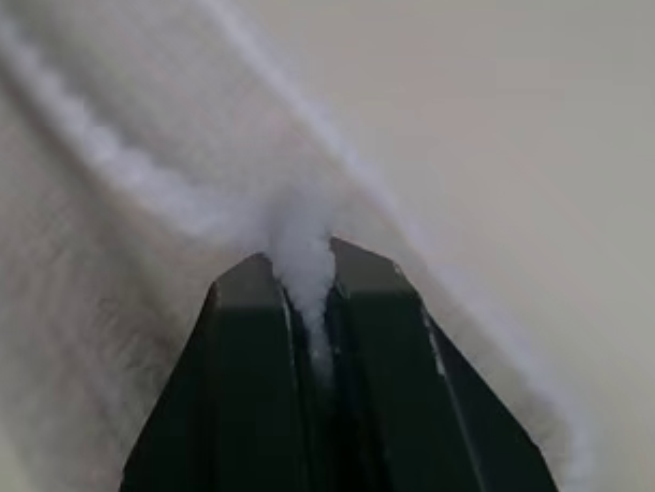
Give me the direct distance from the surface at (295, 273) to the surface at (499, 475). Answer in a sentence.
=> Measured point to point, the surface at (295, 273) and the surface at (499, 475) are 0.03 m apart.
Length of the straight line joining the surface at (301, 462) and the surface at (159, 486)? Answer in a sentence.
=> A string stretched from the surface at (301, 462) to the surface at (159, 486) would measure 0.01 m.
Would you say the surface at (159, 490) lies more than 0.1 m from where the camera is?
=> no
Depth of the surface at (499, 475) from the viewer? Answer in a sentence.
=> From the lens, the surface at (499, 475) is about 0.07 m away.
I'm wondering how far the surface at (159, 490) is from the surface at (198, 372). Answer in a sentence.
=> A straight line from the surface at (198, 372) to the surface at (159, 490) would be 0.01 m long.
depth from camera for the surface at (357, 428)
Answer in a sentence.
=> The camera is separated from the surface at (357, 428) by 0.07 m.
